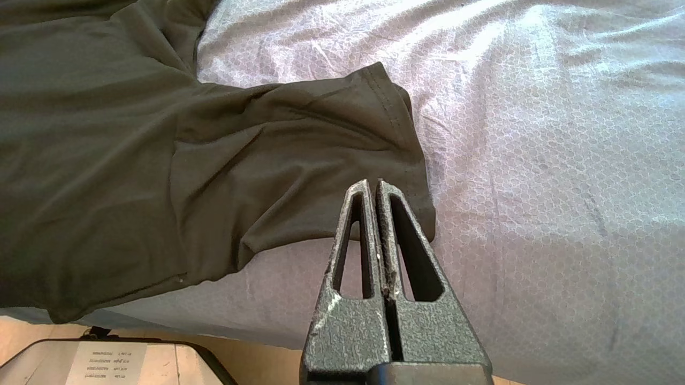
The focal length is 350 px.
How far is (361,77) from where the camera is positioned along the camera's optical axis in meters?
0.264

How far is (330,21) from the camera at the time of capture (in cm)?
31.8

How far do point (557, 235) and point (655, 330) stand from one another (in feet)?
0.302

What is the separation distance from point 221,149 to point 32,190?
0.142m

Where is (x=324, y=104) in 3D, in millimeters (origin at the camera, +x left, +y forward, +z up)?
(15, 252, 67)

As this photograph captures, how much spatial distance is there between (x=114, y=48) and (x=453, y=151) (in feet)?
1.053

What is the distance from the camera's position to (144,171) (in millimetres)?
252

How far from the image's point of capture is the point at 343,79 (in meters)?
0.264

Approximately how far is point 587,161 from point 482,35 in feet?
0.464

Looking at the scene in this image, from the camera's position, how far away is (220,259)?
0.254 m

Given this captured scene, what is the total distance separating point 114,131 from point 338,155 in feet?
0.576

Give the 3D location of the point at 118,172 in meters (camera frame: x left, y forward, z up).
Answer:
(0.166, 0.251, 0.016)

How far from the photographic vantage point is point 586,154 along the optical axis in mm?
277

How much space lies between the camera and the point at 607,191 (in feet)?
0.877

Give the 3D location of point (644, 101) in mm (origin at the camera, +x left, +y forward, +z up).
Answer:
(-257, 290, 79)

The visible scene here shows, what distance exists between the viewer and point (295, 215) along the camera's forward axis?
0.790ft

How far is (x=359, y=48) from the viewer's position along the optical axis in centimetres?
30.0

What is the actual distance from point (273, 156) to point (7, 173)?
0.646 feet
